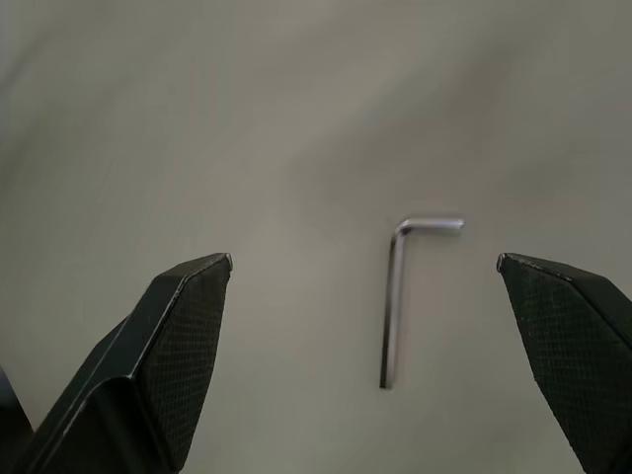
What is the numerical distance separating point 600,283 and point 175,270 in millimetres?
85

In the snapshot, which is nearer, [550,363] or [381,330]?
[550,363]

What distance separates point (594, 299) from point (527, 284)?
2.1 centimetres

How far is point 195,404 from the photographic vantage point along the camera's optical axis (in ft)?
0.242

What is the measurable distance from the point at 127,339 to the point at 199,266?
0.024 metres

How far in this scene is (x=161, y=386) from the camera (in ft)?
0.206

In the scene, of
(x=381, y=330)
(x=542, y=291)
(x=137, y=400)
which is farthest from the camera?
(x=381, y=330)

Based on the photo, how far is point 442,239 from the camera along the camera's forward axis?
0.145 meters

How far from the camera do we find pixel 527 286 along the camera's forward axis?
8.8 centimetres

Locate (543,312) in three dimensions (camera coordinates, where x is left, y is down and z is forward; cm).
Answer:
(-4.9, 1.6, 8.2)

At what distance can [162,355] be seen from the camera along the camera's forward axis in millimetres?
64

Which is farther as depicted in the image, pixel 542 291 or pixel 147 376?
pixel 542 291

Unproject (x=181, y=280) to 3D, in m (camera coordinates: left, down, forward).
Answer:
(0.025, 0.008, 0.075)

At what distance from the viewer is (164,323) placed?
65mm

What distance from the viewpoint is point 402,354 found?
0.140 m

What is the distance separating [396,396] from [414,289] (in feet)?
0.125

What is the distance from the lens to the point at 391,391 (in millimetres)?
135

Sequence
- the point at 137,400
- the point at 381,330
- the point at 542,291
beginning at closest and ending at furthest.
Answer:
the point at 137,400, the point at 542,291, the point at 381,330

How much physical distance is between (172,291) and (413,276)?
3.88 inches

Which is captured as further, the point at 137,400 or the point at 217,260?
the point at 217,260

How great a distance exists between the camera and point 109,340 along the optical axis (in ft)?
0.206

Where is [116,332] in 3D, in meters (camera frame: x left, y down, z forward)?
(0.032, 0.016, 0.064)

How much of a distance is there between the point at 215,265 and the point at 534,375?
75mm
